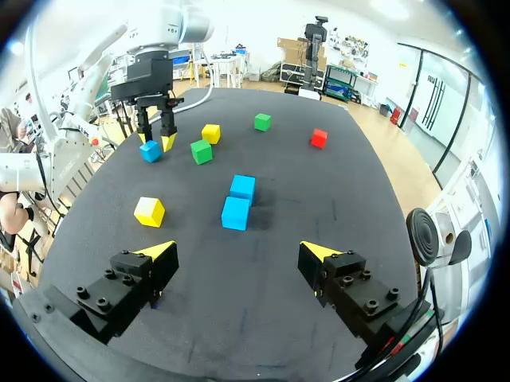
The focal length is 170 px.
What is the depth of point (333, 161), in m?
0.315
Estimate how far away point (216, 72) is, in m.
2.483
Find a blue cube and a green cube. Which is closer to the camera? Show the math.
Blue cube: at (236, 208), depth ≈ 20.1 cm
Green cube: at (201, 149), depth ≈ 27.9 cm
Depths: 20.1 < 27.9
Closer to the camera: blue cube
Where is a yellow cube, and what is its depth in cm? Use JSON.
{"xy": [149, 211], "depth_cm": 19.1}
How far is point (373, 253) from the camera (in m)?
0.182
